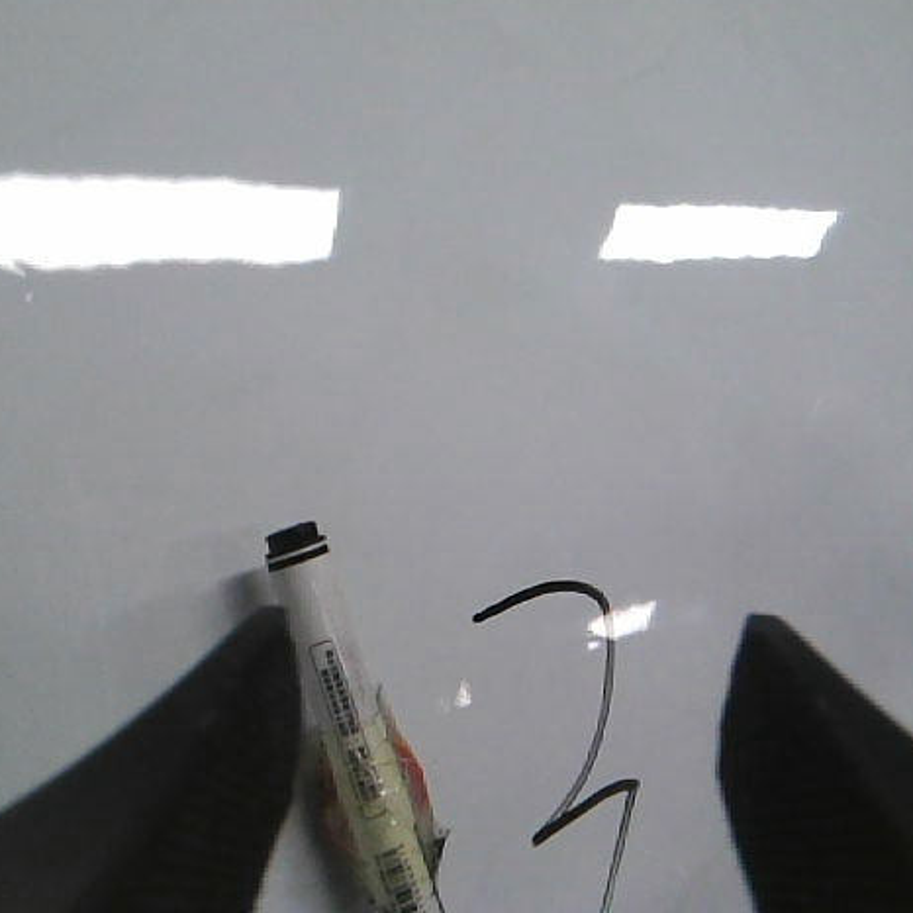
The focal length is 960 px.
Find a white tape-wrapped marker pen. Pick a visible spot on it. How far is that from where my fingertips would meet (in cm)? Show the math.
Where the fingertips would meet: at (516, 678), depth ≈ 11.6 cm
White tape-wrapped marker pen: at (337, 692), depth ≈ 23.5 cm
Ahead = object depth - fingertip depth = 23.5 - 11.6 = 11.9 cm
Right of the fingertips ≈ -4.4 cm
Down from the fingertips ≈ 3.7 cm
Total distance = √(ahead² + right² + down²) = √(11.9² + (-4.4)² + 3.7²) = 13.2 cm
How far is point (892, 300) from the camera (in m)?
0.476
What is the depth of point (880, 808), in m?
0.078
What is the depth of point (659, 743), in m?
0.321
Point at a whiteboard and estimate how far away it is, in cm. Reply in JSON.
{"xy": [817, 441], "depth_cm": 41.1}
